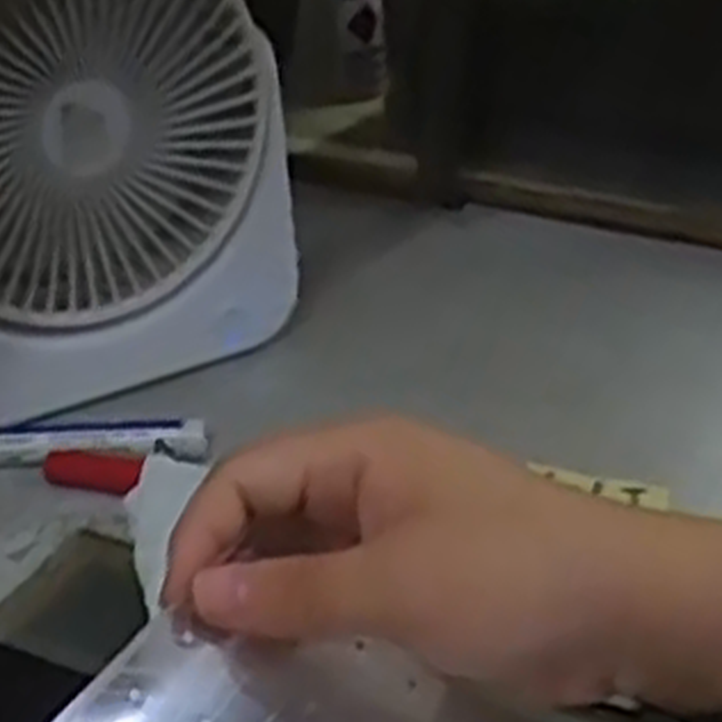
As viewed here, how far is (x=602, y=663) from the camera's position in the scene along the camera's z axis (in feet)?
1.207

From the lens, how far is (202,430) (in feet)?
1.825

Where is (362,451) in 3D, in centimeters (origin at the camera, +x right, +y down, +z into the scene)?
(0.0, 2.4, 37.1)

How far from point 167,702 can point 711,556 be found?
14.9cm

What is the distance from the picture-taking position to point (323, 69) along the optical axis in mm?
999

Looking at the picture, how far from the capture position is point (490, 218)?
0.791 meters

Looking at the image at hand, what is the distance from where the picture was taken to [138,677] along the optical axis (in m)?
0.357

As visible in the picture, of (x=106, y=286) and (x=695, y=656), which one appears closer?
(x=695, y=656)

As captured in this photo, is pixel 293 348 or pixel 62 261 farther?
pixel 293 348

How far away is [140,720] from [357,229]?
0.437 m

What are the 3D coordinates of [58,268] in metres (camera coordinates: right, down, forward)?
(-0.127, -0.039, 0.578)

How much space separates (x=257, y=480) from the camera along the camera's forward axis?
378 millimetres

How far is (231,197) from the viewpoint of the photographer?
0.603m

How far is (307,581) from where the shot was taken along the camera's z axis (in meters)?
0.364

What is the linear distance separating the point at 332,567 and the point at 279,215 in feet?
0.921

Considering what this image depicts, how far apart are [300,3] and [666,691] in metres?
0.682

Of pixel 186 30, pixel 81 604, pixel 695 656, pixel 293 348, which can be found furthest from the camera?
pixel 293 348

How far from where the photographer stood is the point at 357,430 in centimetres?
37.3

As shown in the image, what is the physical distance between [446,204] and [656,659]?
476 mm

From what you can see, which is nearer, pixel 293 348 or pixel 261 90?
pixel 261 90

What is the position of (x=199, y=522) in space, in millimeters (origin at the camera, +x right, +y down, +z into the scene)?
(-44, 44, 373)

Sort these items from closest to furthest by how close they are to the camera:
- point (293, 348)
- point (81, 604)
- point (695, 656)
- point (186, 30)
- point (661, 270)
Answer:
point (695, 656), point (81, 604), point (186, 30), point (293, 348), point (661, 270)

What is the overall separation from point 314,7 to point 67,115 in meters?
0.433
